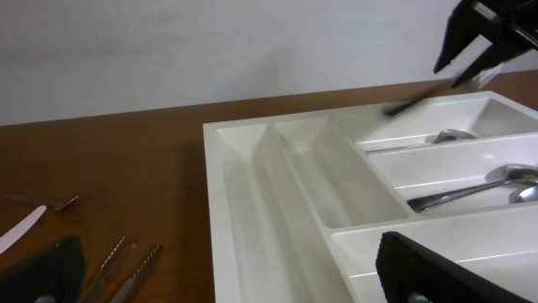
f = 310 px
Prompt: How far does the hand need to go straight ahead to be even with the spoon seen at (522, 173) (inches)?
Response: 9.3

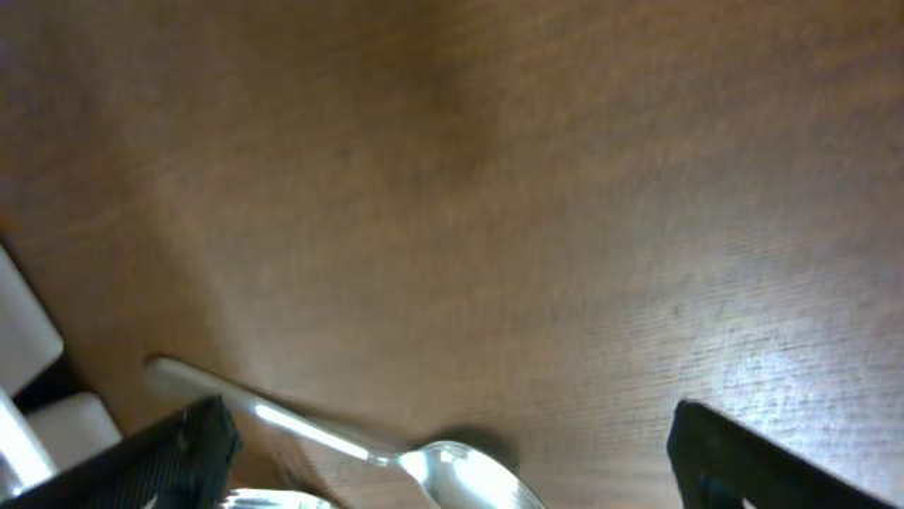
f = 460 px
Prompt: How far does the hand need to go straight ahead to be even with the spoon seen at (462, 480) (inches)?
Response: 2.8

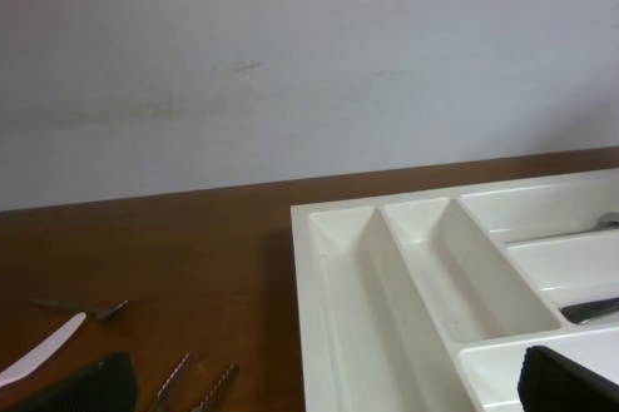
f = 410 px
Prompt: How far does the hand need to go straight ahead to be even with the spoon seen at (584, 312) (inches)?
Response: 7.9

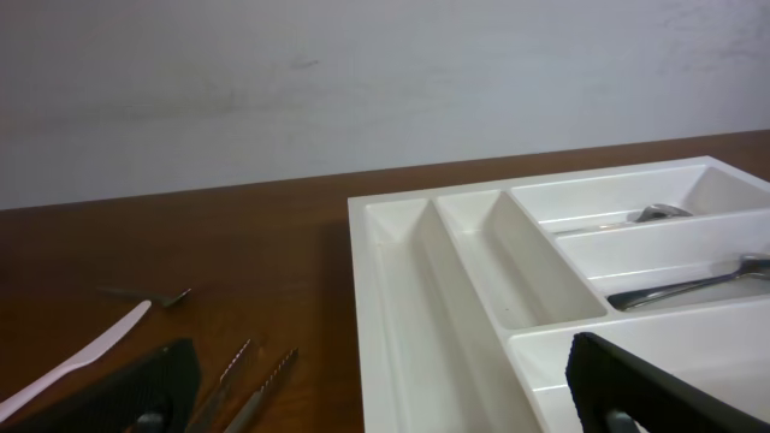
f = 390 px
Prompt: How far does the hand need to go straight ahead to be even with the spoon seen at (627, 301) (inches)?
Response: 7.9

